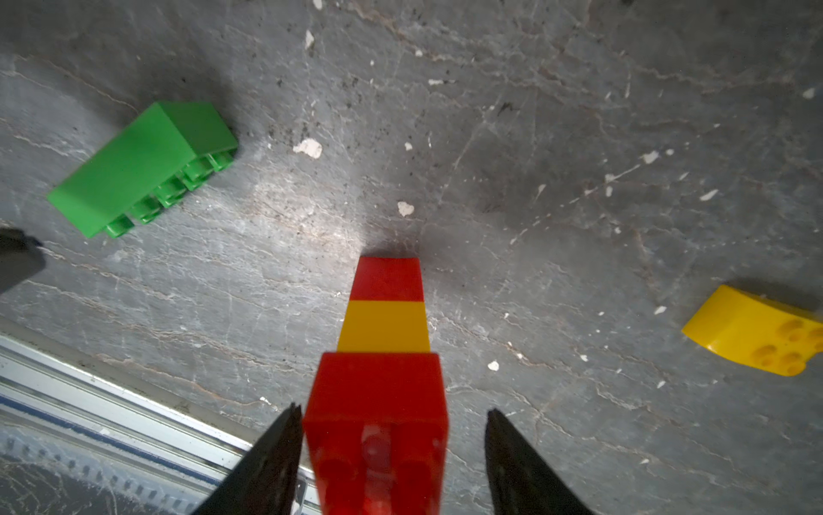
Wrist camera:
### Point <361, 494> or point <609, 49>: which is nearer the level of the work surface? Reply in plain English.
Point <609, 49> is lower.

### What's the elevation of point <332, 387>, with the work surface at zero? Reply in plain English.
It's 0.080 m up.

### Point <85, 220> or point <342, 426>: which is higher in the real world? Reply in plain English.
Point <342, 426> is higher.

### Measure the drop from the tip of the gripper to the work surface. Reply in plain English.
The tips are 0.075 m up.

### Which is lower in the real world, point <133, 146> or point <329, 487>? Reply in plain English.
It's point <133, 146>.

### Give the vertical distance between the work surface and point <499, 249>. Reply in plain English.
It's 0.000 m up.

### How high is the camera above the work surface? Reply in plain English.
It's 0.137 m up.

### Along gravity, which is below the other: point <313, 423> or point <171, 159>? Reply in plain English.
It's point <171, 159>.

